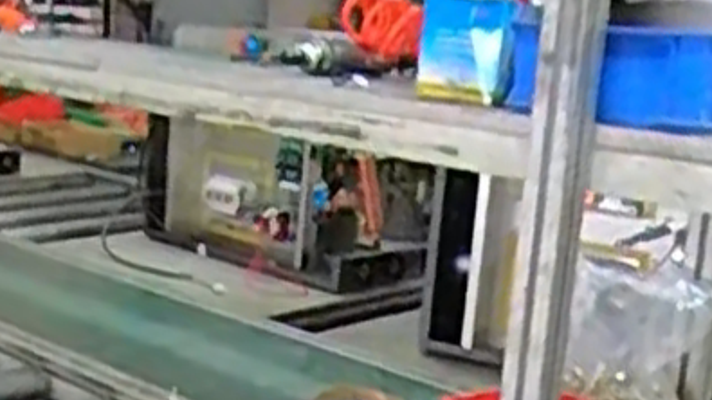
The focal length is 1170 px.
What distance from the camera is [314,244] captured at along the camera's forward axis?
2073 mm

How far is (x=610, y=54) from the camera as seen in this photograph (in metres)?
1.03

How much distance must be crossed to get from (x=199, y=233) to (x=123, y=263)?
0.16 metres

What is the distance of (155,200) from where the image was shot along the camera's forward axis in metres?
2.23

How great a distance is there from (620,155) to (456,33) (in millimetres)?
234

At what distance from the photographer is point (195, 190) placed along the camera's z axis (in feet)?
7.22

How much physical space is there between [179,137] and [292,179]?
0.760ft

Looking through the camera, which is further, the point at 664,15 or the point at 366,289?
the point at 366,289

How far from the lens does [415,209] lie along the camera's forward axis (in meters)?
2.04

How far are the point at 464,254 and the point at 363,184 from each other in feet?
1.38

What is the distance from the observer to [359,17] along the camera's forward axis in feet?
4.52

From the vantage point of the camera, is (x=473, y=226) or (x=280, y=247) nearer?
(x=473, y=226)

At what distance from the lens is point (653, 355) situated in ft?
4.36

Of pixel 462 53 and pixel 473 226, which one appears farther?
pixel 473 226

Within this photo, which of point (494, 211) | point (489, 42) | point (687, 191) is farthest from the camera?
point (494, 211)

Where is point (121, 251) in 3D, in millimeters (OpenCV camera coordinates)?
(-451, 99, 2224)

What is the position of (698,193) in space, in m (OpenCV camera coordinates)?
(0.280, -0.005, 0.974)

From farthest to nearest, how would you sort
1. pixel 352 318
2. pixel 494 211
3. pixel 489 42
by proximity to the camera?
pixel 352 318 → pixel 494 211 → pixel 489 42

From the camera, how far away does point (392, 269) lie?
205.4 centimetres

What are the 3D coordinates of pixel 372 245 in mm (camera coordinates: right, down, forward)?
(29, 82, 2091)

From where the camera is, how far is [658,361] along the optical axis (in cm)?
132.4

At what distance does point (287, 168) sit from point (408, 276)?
11.20 inches

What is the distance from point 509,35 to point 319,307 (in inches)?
39.99
